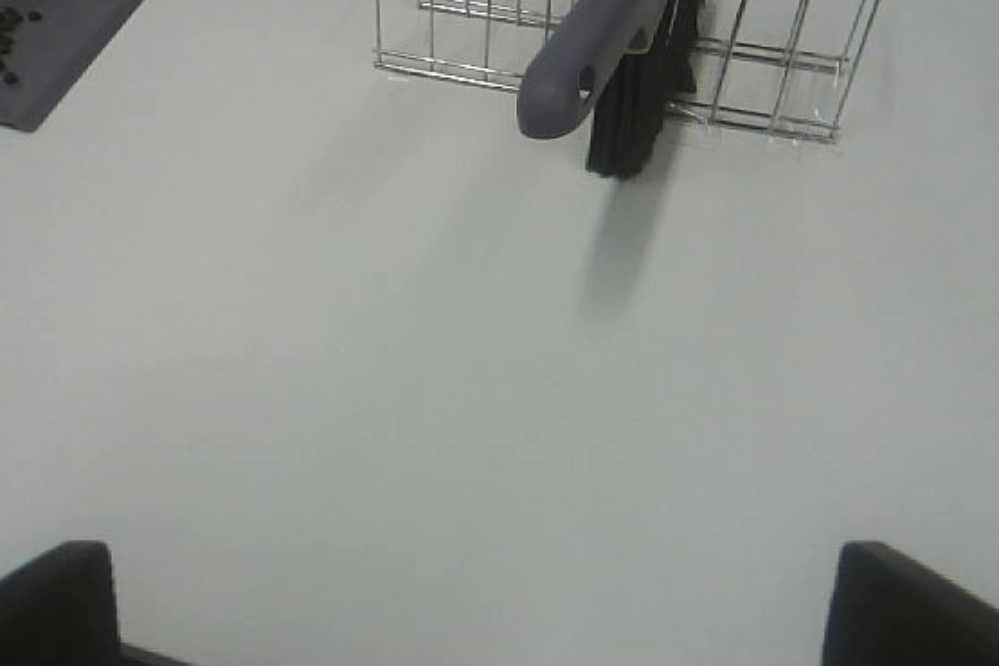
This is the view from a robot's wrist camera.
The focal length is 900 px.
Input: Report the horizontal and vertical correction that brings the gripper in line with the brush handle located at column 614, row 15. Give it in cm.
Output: 7.0 cm right, 7.6 cm up
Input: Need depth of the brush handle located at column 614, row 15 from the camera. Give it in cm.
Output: 40.4 cm
